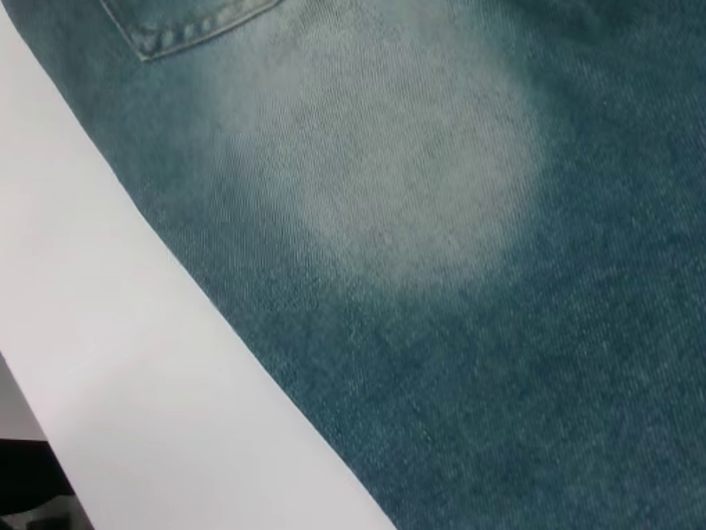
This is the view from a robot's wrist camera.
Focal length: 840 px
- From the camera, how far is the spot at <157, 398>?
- The spot at <157, 398> sits 0.288 meters from the camera.
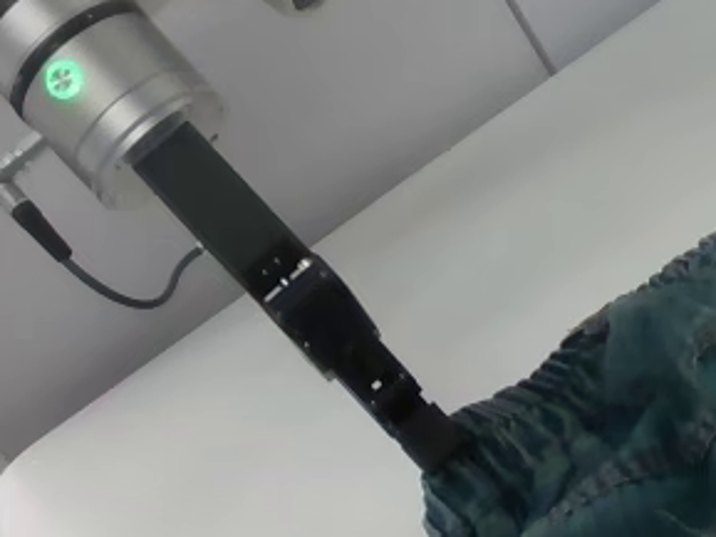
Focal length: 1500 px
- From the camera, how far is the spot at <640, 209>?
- The spot at <640, 209> sits 0.657 meters from the camera.
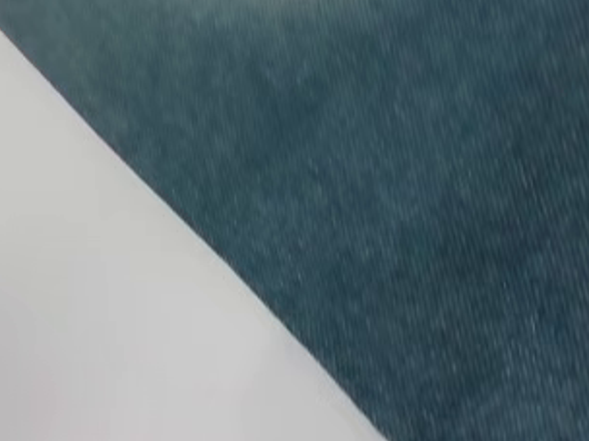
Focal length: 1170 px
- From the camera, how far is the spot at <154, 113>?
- The spot at <154, 113> sits 0.253 meters from the camera.
